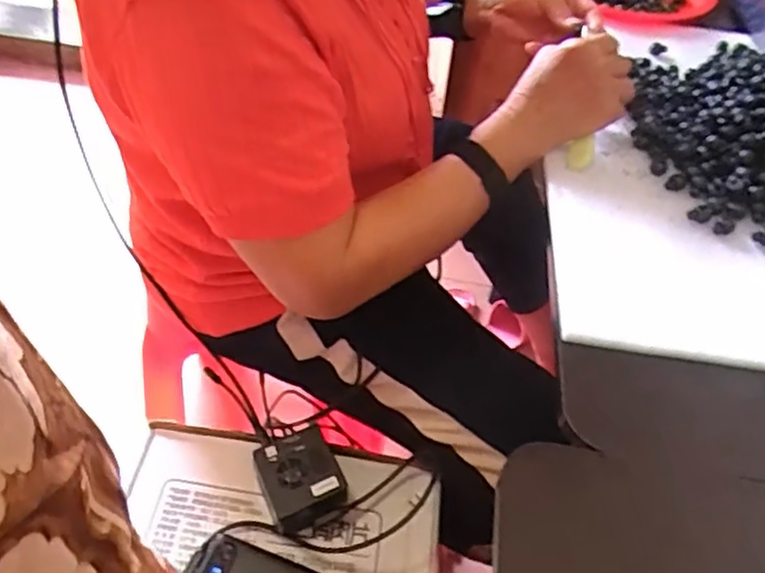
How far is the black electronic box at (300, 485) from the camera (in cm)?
67.8
